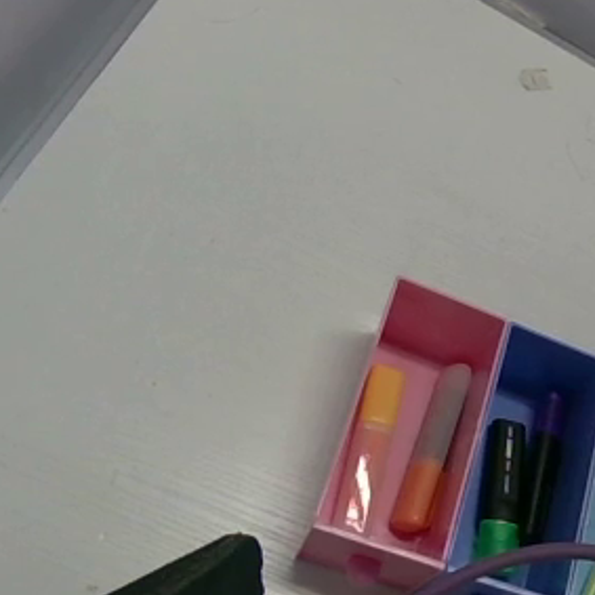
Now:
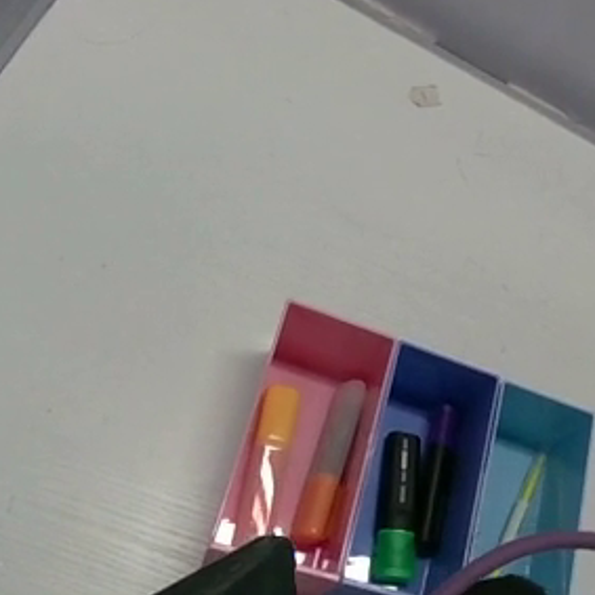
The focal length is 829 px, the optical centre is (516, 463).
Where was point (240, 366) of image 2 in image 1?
[345, 347]
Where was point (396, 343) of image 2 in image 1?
[507, 325]
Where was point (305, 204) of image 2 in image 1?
[413, 186]
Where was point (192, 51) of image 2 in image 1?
[304, 31]
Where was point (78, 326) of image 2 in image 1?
[185, 301]
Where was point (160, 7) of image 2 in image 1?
out of view
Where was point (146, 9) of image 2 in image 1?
out of view
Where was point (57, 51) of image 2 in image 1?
[174, 29]
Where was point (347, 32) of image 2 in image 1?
[457, 15]
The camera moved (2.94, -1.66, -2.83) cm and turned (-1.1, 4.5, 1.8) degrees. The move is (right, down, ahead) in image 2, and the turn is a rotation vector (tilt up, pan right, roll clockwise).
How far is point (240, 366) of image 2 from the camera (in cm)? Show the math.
Match in image 1: (345, 347)
Lens distortion: small
Without the rotation = (345, 347) rotated by (1.1, -4.5, -1.8) degrees = (271, 335)
Parallax in x = 271 - 240 = 31 px
Pixels from centre = 271 - 516 = -245 px
Depth = (focal length * move right - pixels from centre * move ahead) / parallax = (829 * 2.94 - (-245) * (-2.83)) / 31 = (2437.26 - 693.35) / 31 = 1743.91 / 31 = 56.3 cm
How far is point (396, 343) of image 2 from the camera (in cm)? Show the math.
Match in image 1: (507, 325)
Lens distortion: small
Without the rotation = (507, 325) rotated by (1.1, -4.5, -1.8) degrees = (437, 309)
Parallax in x = 437 - 396 = 41 px
Pixels from centre = 437 - 516 = -79 px
Depth = (focal length * move right - pixels from centre * move ahead) / parallax = (829 * 2.94 - (-79) * (-2.83)) / 41 = (2437.26 - 223.57) / 41 = 2213.69 / 41 = 54.0 cm
